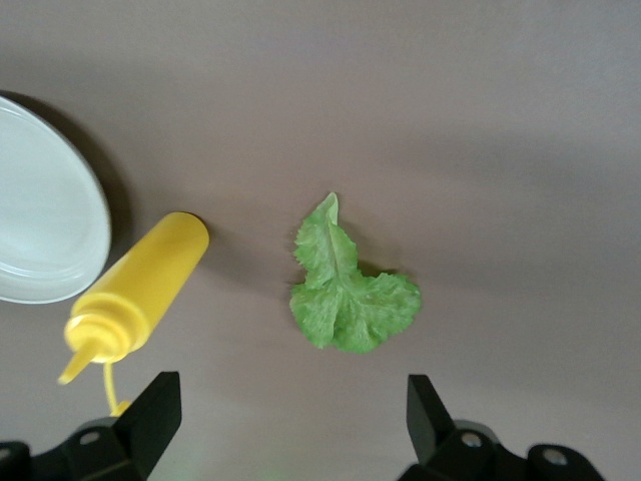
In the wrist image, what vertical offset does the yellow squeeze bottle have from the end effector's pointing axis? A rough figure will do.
up 9 mm
